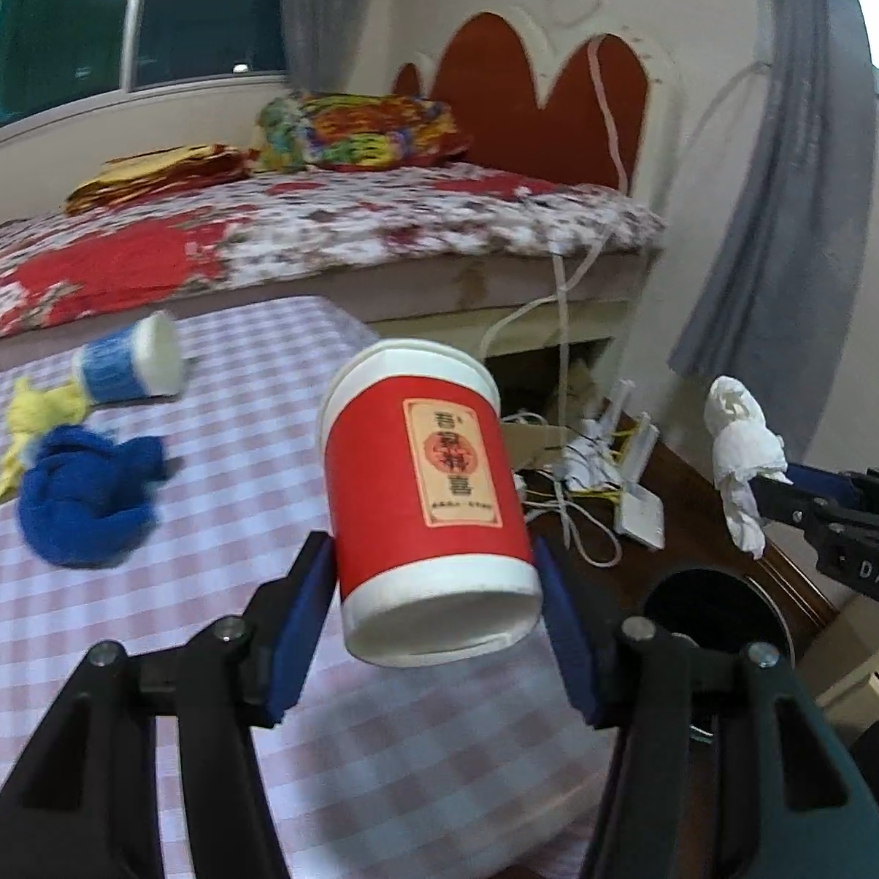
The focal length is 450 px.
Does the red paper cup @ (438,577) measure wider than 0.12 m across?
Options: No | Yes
No
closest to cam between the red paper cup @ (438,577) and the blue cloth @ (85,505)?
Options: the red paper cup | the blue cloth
the red paper cup
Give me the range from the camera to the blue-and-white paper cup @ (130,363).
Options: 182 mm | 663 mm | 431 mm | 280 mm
280 mm
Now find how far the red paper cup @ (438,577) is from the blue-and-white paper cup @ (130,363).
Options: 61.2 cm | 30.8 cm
30.8 cm
